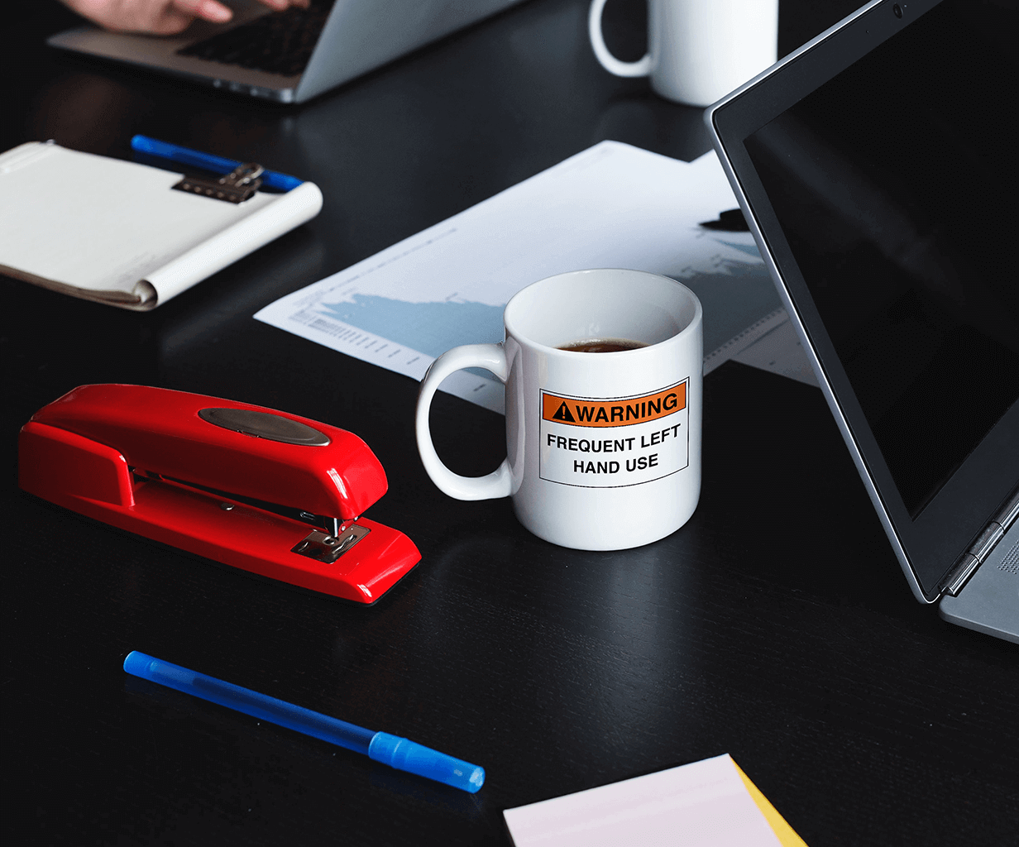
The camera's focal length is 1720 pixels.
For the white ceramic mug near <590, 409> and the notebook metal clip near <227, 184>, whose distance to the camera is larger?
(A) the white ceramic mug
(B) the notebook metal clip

(B) the notebook metal clip

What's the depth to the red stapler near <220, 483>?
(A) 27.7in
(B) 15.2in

(A) 27.7in

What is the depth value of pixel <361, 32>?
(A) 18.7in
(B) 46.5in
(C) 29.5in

(B) 46.5in

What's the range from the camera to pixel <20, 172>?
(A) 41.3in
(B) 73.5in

(A) 41.3in

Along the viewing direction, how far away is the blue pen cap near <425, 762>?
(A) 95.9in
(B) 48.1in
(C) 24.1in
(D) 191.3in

(C) 24.1in

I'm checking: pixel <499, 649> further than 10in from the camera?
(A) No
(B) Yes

(B) Yes

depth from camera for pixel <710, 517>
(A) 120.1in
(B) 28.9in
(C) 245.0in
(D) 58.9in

(B) 28.9in

